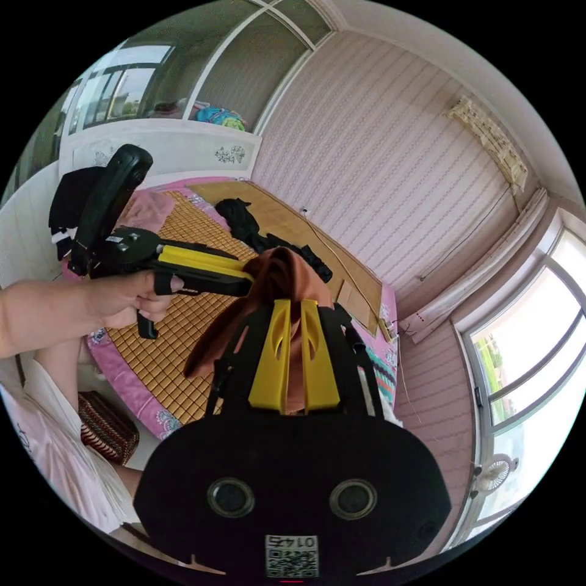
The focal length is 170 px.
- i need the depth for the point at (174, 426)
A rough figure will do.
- around 35 centimetres
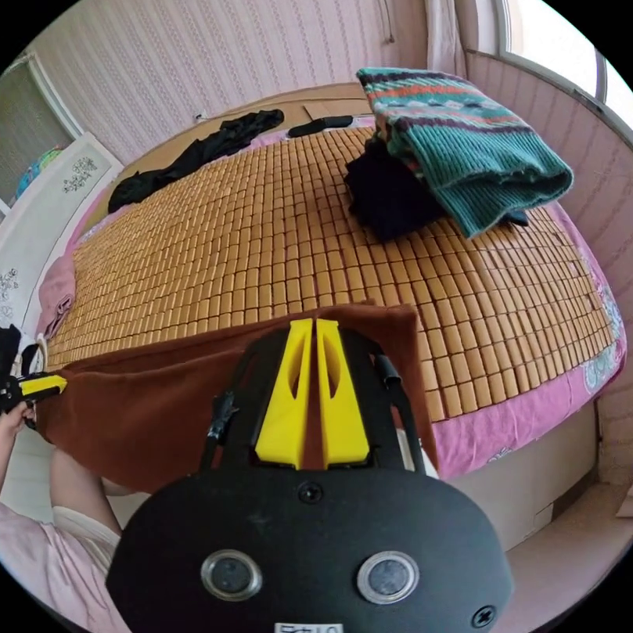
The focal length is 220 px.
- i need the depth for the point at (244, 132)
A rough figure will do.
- around 65 centimetres
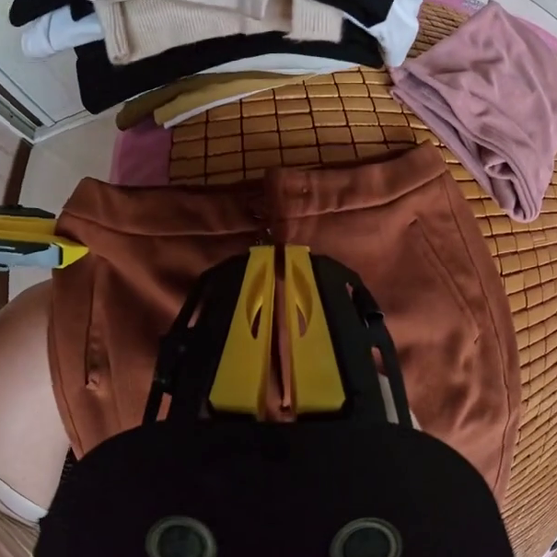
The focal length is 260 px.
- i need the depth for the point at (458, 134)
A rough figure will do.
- around 22 centimetres
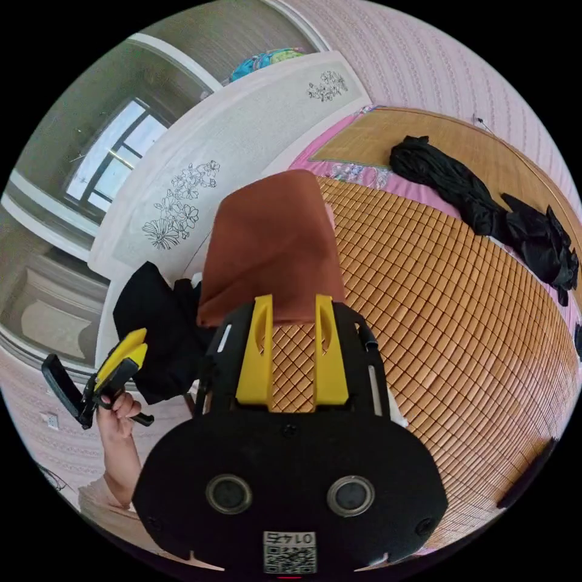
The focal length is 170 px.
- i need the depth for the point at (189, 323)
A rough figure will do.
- around 34 centimetres
